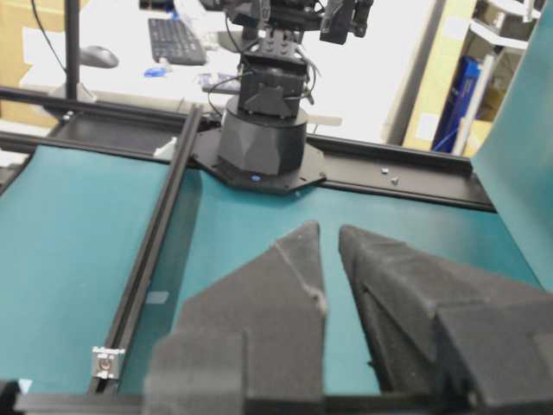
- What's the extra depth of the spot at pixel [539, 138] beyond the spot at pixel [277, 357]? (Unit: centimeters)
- 68.5 cm
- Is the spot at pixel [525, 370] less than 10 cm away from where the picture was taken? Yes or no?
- Yes
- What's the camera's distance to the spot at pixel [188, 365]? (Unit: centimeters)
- 7.1 cm
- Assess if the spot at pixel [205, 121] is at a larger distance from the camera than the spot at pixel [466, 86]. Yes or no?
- No
